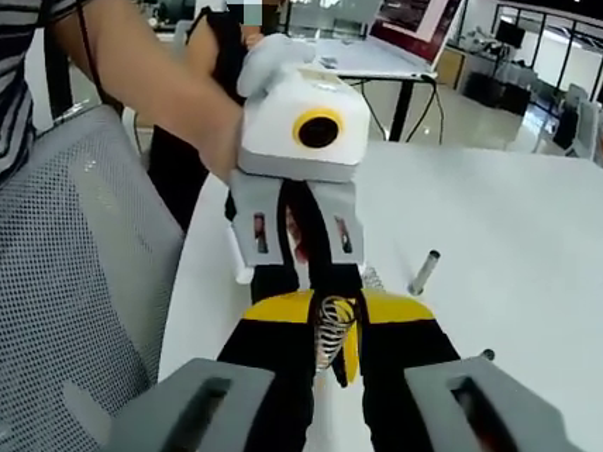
I want to know how far the spot at (489,214) is from the spot at (530,240). (Unit: cm) Round it. Leave out the unit.
9

What depth would a depth sensor at the camera report for the spot at (359,59) in cm? Round it. Leave out the unit.
59

When you look at this picture and think about how far things are from the camera, which would you say is nearer, the spot at (166,309) or the spot at (130,278)?
spot at (130,278)

camera to the spot at (530,240) longer than camera to the spot at (151,283)? Write 1 for yes and 0 for no.
1

How far from the camera would you say the spot at (489,214) is in cm? Round it. Leave out the unit.
45

Range to the spot at (505,293) in cm? Round it. Leave out the unit.
31

How distant is the spot at (166,309) from the spot at (505,293) in cm? Round it. Leave out the unit.
40

